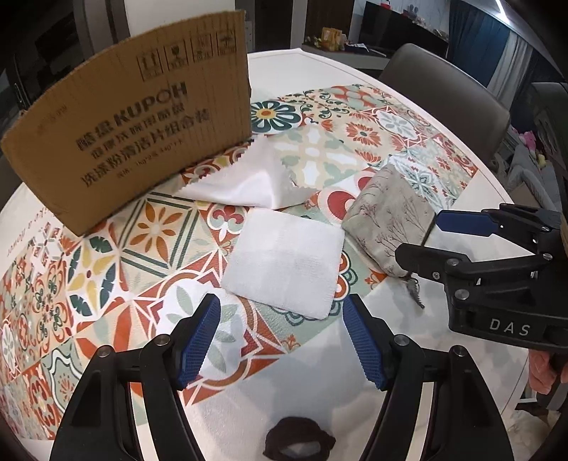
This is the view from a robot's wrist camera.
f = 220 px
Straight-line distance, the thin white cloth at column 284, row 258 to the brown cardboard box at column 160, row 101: 16.4 cm.
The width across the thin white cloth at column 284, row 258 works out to 8.2 cm.
